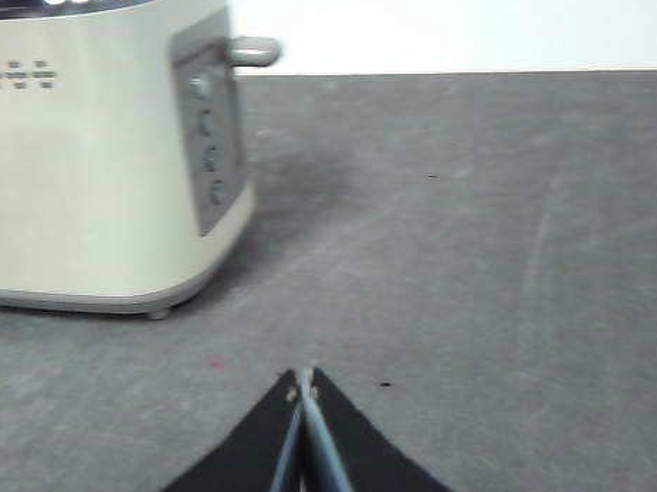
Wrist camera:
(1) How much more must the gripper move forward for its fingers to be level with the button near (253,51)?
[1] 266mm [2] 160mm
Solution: [1]
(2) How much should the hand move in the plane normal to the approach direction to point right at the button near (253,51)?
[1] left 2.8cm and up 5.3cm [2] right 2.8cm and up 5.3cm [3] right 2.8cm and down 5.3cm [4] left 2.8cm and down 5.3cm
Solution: [1]
